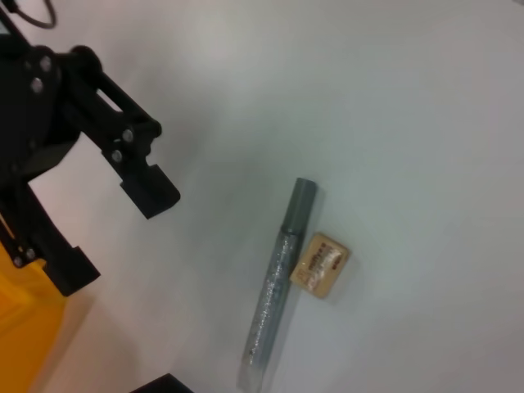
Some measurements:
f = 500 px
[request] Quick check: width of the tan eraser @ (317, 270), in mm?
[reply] 23 mm
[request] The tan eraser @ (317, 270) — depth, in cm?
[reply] 28.4 cm
